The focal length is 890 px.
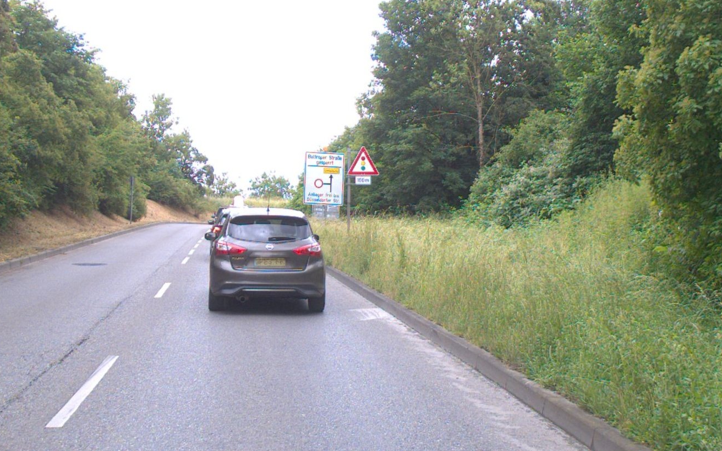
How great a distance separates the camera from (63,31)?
3903cm

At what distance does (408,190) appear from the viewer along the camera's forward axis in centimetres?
4461

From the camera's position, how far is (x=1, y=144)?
23606 millimetres

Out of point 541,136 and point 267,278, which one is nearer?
point 267,278

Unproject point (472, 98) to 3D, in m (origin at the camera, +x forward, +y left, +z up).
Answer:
(43.20, -5.41, 5.88)

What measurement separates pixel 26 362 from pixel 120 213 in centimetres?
4666

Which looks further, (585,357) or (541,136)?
(541,136)

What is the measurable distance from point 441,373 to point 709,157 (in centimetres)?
335

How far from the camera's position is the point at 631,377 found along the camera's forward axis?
6.15 metres

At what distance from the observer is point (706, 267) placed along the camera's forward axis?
9.16 meters

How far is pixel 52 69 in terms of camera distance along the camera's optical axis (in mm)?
35653

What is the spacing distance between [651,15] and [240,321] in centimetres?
658

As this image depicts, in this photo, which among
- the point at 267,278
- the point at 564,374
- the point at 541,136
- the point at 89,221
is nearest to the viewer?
the point at 564,374

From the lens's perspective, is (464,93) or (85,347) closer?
(85,347)

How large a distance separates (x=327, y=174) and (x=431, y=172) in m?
9.42

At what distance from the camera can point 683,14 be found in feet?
26.6

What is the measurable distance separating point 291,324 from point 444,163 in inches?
1372

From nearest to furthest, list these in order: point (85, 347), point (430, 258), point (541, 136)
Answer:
1. point (85, 347)
2. point (430, 258)
3. point (541, 136)

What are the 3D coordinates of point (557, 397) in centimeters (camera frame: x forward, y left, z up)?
(689, -151, -126)

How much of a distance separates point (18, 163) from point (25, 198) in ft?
4.90

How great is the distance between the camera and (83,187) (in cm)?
4236

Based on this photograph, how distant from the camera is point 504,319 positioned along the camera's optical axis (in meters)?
9.16

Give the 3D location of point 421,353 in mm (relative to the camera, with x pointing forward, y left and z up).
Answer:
(9685, -662, -1328)
